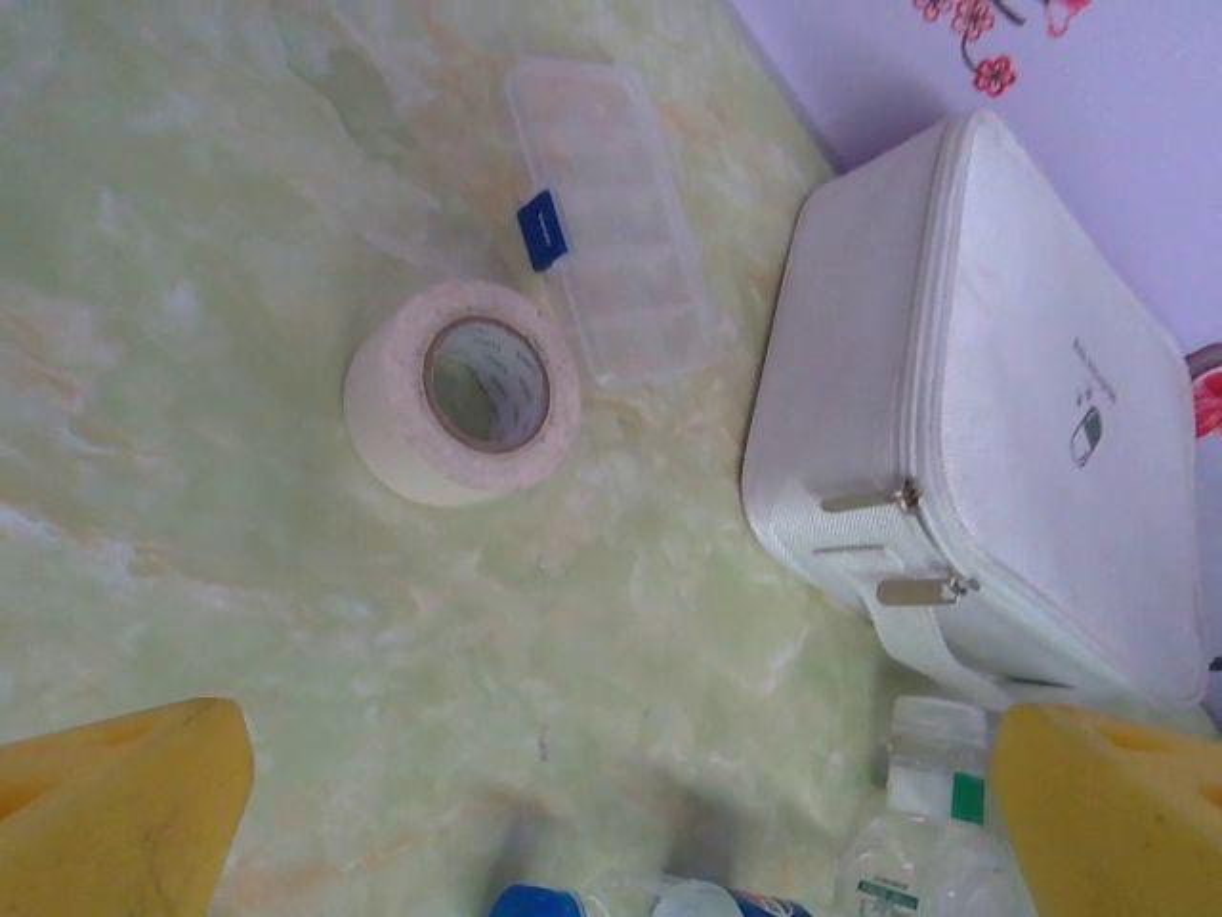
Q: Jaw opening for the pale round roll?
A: I'd estimate 0.07 meters.
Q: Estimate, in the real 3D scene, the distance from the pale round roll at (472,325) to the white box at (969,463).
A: Around 0.18 meters.
